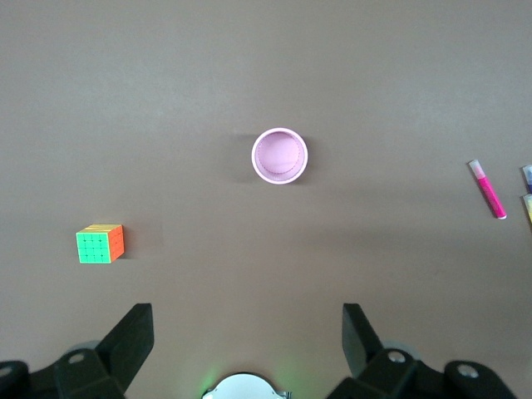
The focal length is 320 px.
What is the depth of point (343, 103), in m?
0.59
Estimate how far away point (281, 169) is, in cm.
61.3
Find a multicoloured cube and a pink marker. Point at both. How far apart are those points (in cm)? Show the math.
Multicoloured cube: pixel (100, 241), depth ≈ 58.7 cm
Pink marker: pixel (475, 166), depth ≈ 60.9 cm
Gap across the image ≈ 71.6 cm
Depth gap = 60.9 − 58.7 = 2.2 cm
Total distance = √(gap across the image² + depth gap²) = √(71.6² + 2.2²) = 71.6 cm
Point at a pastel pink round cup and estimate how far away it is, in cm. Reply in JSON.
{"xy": [279, 154], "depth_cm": 60.7}
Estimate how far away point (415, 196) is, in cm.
62.6
